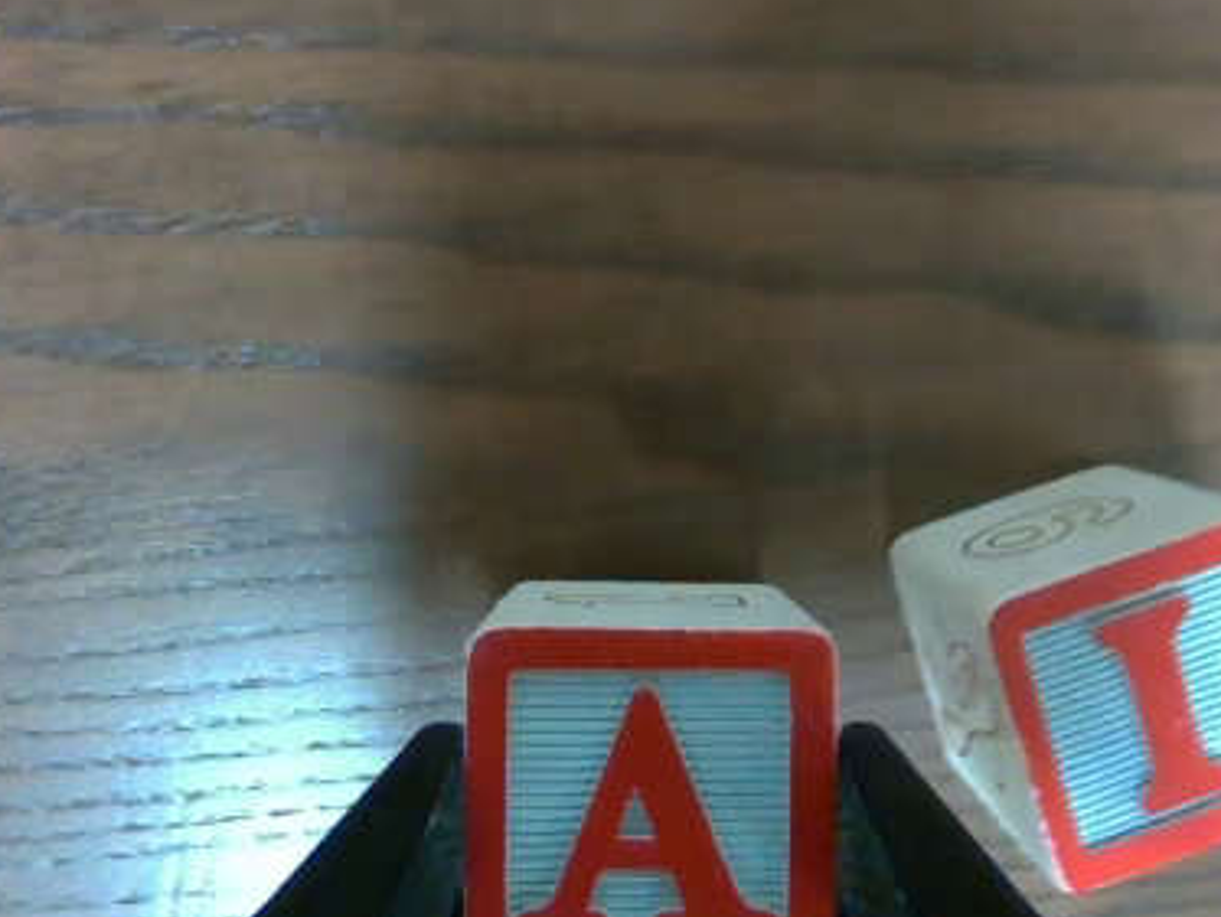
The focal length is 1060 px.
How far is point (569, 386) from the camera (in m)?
0.121
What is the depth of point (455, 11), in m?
0.117
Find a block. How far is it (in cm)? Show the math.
Position in the image: (651, 686)
Endpoints: (470, 785), (835, 790)
Span in the image = √((835 − 470)² + (790 − 785)²) = 365 px
Real span ≈ 2.9 cm
Distance from the camera = focal length × real span / span in the image = 1060 × 2.9 / 365 = 8.4 cm
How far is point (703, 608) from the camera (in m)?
0.095
